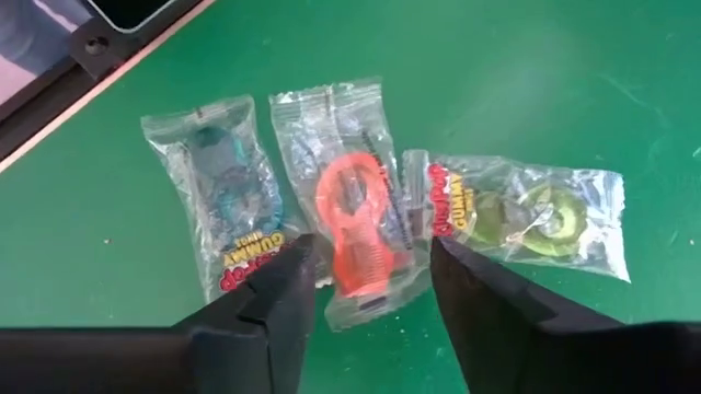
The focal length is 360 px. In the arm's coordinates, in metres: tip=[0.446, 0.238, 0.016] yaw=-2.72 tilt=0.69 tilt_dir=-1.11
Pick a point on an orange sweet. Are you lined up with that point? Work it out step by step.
Orange sweet: at (356, 213)
Going straight down, the gripper lands at: (384, 257)
Gap right in the picture: about -0.009 m
Gap up in the picture: about 0.014 m
Picture right, in the arm's axes = (cos(yaw), sin(yaw)) = (cos(-2.72), sin(-2.72)) = (-0.912, -0.409)
Picture up, in the arm's axes = (-sin(yaw), cos(yaw)) = (0.409, -0.912)
Move = gap right * picture right + gap up * picture up = -0.009 * (-0.912, -0.409) + 0.014 * (0.409, -0.912) = (0.014, -0.009) m
New position = tip + move = (0.446, 0.238) + (0.014, -0.009) = (0.460, 0.229) m
Distance to move = sqrt(0.014^2 + (-0.009)^2) = 0.017 m
Lined up (within 0.02 m)? 0.017 < 0.02, so yes
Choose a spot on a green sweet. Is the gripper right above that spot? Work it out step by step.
Green sweet: at (526, 213)
Going straight down, the gripper lands at: (384, 257)
Gap right in the picture: about 0.049 m
Gap up in the picture: about 0.015 m
Picture right, in the arm's axes = (cos(yaw), sin(yaw)) = (cos(-2.72), sin(-2.72)) = (-0.912, -0.409)
Picture up, in the arm's axes = (-sin(yaw), cos(yaw)) = (0.409, -0.912)
Move = gap right * picture right + gap up * picture up = 0.049 * (-0.912, -0.409) + 0.015 * (0.409, -0.912) = (-0.039, -0.034) m
New position = tip + move = (0.446, 0.238) + (-0.039, -0.034) = (0.407, 0.204) m
Distance to move = sqrt((-0.039)^2 + (-0.034)^2) = 0.052 m
Lined up (within 0.02 m)? 0.052 >= 0.02, so no
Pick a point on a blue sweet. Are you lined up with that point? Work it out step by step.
Blue sweet: at (231, 203)
Going straight down, the gripper lands at: (384, 257)
Gap right in the picture: about -0.050 m
Gap up in the picture: about 0.018 m
Picture right, in the arm's axes = (cos(yaw), sin(yaw)) = (cos(-2.72), sin(-2.72)) = (-0.912, -0.409)
Picture up, in the arm's axes = (-sin(yaw), cos(yaw)) = (0.409, -0.912)
Move = gap right * picture right + gap up * picture up = -0.050 * (-0.912, -0.409) + 0.018 * (0.409, -0.912) = (0.053, 0.004) m
New position = tip + move = (0.446, 0.238) + (0.053, 0.004) = (0.499, 0.242) m
Distance to move = sqrt(0.053^2 + 0.004^2) = 0.053 m
Lined up (within 0.02 m)? 0.053 >= 0.02, so no
